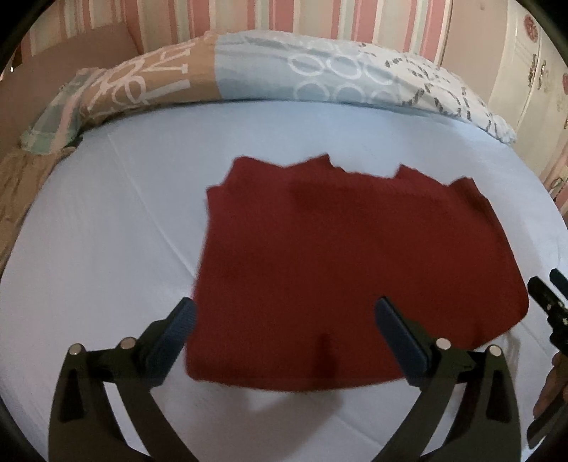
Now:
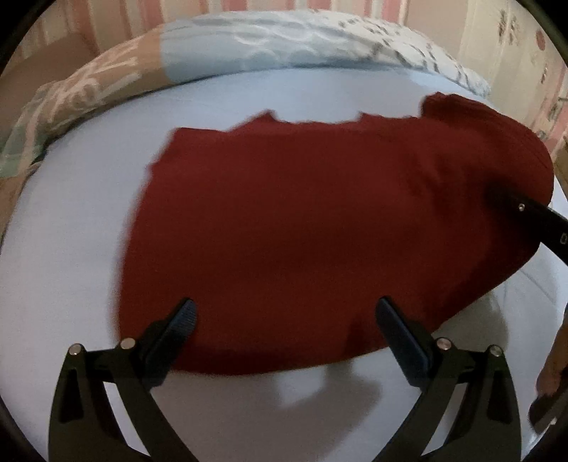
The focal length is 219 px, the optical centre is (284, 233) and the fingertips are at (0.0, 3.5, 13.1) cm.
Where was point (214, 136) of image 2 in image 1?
[274, 170]
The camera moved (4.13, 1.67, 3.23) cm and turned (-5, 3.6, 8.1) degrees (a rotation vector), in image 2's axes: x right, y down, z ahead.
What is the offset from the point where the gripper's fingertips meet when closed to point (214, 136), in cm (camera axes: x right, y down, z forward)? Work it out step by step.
In image 1: (274, 170)
Lens distortion: too large to triangulate
Estimated depth ≈ 20.7 cm
Right of the camera ≈ -7.4 cm
Down from the camera ≈ -10.3 cm
Offset = (right, down, depth) - fingertips = (-7.4, -10.3, 20.7) - (0.0, 3.5, 13.1) = (-7.4, -13.8, 7.6) cm
Would closing now pinch that exact spot? no
